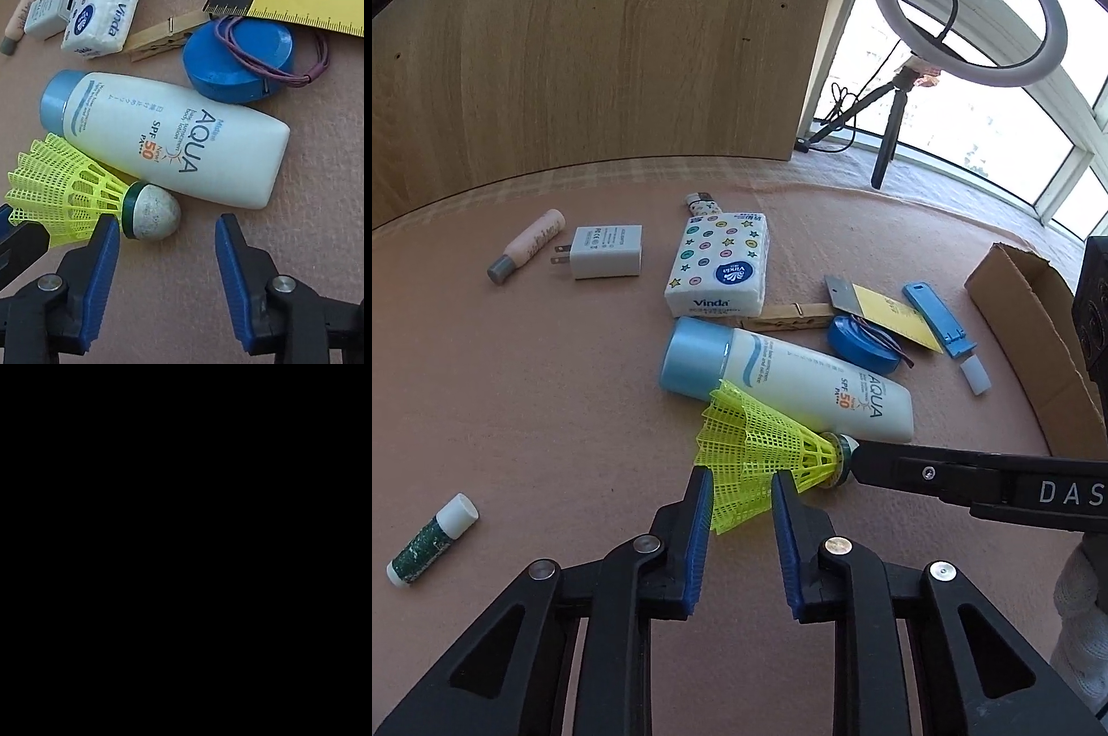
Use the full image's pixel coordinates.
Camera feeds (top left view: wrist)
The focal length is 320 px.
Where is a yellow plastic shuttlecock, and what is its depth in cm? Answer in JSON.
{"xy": [71, 191], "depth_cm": 14.0}
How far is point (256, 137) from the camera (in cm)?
11.9
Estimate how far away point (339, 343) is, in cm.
6.1
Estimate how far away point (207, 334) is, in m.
0.127
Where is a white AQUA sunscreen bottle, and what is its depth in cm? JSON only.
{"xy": [170, 144], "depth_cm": 13.2}
